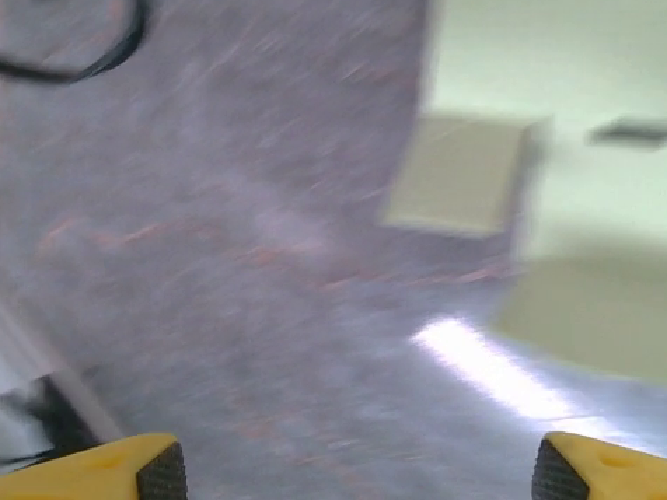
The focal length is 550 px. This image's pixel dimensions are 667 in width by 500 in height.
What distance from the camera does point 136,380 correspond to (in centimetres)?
37.4

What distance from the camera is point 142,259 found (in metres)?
0.348

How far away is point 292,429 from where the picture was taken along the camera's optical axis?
0.279 m

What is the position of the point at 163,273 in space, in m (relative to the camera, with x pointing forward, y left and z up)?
(0.335, 0.103, -0.014)

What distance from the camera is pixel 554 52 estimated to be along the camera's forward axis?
17.1cm

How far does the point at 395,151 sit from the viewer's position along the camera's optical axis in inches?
8.46

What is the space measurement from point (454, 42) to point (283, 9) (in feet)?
0.290

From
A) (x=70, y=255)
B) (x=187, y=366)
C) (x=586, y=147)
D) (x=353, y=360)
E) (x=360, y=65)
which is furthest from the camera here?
(x=70, y=255)

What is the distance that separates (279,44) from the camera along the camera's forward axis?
247 mm

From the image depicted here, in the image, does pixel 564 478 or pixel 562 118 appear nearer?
pixel 564 478

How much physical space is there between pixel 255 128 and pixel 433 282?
11.7 cm

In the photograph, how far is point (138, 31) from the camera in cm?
31.6

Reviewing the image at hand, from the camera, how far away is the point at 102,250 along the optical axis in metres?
0.379

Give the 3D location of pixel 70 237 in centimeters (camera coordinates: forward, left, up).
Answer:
(40.8, 19.2, 0.9)

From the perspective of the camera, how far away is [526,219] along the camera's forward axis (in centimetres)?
18.4

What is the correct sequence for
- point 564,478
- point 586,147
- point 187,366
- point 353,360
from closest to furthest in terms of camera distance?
1. point 564,478
2. point 586,147
3. point 353,360
4. point 187,366

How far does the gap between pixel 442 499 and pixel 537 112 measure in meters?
0.157

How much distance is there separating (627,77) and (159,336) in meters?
0.292

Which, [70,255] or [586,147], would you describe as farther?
[70,255]

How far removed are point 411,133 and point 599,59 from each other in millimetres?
70

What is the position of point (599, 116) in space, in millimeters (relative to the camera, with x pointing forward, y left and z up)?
(165, -82, 41)

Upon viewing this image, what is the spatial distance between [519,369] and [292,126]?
142mm

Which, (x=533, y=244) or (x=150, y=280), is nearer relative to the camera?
(x=533, y=244)
